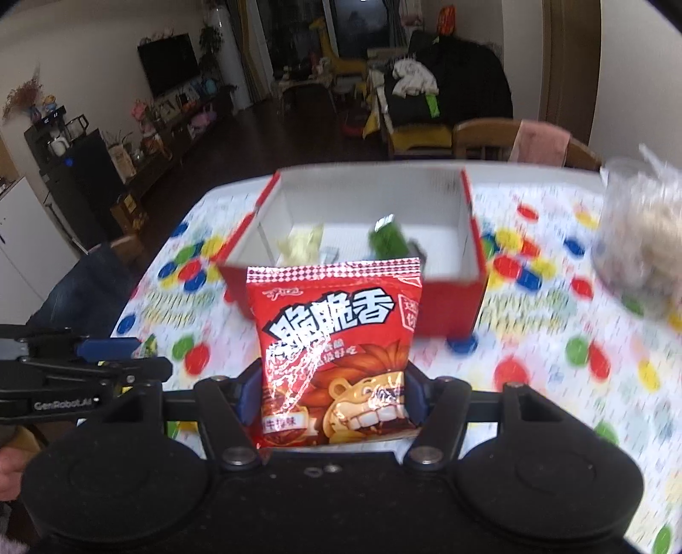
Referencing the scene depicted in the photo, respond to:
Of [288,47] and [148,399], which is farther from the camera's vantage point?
[288,47]

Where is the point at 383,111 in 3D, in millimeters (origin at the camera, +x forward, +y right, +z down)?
(1743, 304, -1124)

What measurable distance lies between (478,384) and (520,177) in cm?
47.1

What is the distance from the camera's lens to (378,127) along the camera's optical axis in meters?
1.919

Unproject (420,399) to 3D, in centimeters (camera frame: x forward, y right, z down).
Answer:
(10.3, 3.0, 3.7)

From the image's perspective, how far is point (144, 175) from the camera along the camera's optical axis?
2.267 metres

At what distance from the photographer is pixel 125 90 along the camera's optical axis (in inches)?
84.10

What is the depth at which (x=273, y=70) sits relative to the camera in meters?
3.914

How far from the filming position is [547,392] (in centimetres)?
27.3

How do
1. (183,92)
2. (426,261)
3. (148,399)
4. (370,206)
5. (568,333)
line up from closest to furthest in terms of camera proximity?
(148,399) → (568,333) → (426,261) → (370,206) → (183,92)

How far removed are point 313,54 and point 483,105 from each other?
3.143 metres

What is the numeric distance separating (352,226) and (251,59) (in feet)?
15.477

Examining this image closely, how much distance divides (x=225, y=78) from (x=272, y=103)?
84.6cm

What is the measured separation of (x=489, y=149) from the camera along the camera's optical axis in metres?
0.784

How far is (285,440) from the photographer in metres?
0.118

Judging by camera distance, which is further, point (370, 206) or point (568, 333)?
point (370, 206)

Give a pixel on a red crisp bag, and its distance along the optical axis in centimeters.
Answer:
[337, 350], 12.9 centimeters

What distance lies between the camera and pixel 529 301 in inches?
14.02
